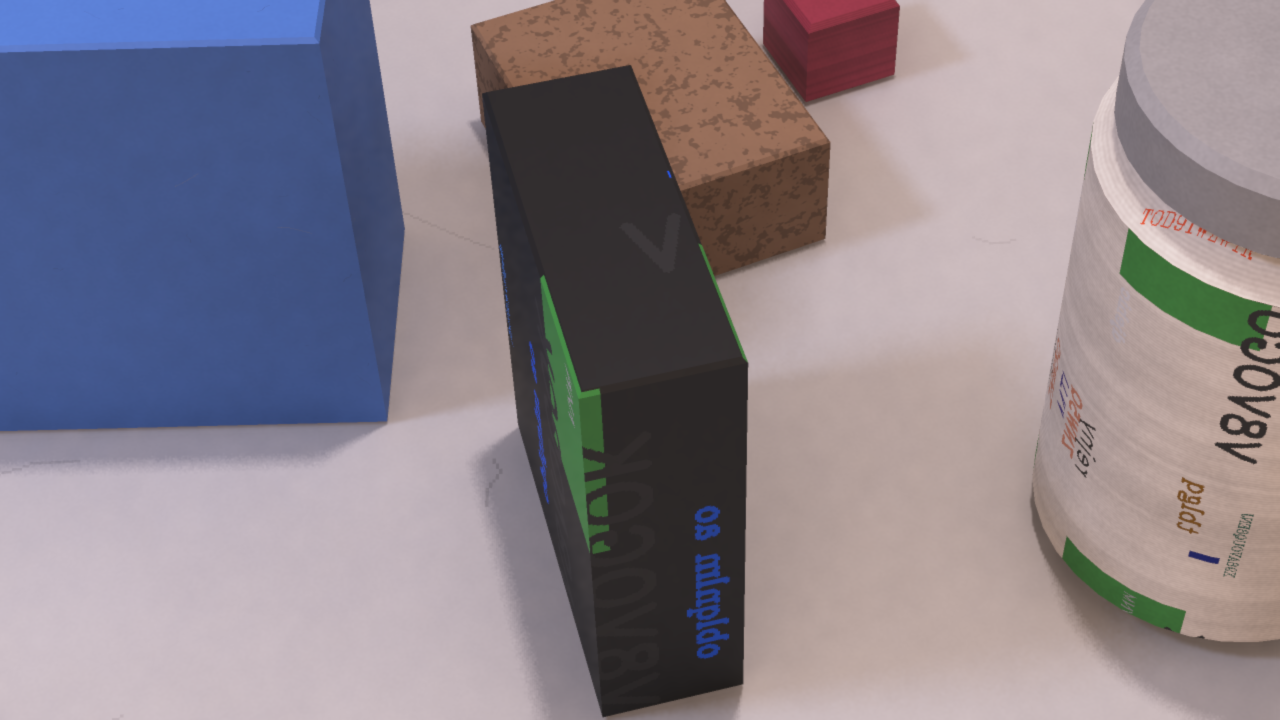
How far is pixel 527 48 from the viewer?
450 mm

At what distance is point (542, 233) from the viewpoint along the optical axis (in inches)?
13.04

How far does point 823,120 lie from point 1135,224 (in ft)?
0.524

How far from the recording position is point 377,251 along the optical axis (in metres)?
0.412

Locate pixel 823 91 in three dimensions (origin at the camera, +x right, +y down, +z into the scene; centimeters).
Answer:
(4.1, -6.0, 47.8)

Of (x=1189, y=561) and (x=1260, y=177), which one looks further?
(x=1189, y=561)

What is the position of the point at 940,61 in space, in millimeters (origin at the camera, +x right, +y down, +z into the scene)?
(69, -68, 488)

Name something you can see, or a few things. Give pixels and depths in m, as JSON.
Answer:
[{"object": "box", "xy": [623, 386], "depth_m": 0.310}]

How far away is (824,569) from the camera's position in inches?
15.52

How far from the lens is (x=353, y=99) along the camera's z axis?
15.16 inches

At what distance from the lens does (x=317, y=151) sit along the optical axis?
14.41 inches

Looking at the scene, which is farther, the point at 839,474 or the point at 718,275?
the point at 718,275

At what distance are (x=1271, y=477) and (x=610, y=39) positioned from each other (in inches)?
6.98

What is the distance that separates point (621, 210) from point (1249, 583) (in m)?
0.125

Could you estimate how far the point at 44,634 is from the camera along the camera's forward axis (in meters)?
0.389

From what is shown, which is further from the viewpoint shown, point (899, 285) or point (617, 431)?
point (899, 285)

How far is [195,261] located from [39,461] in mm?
61

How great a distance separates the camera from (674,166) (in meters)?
0.425
